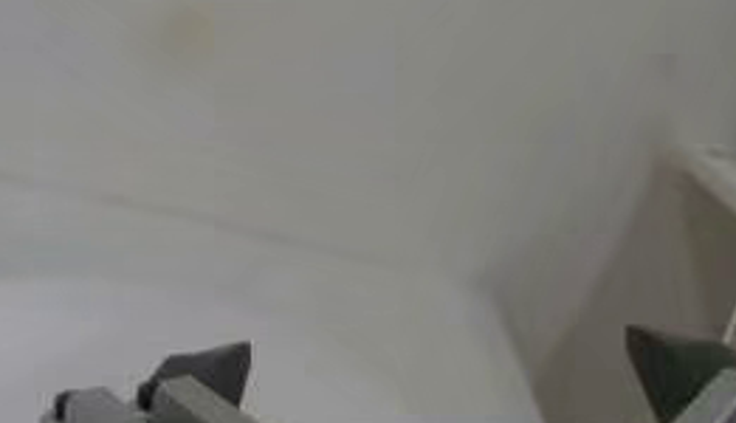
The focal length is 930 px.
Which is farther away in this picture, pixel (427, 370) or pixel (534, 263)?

pixel (534, 263)

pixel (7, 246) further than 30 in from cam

no

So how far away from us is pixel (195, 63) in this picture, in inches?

about 27.1 in

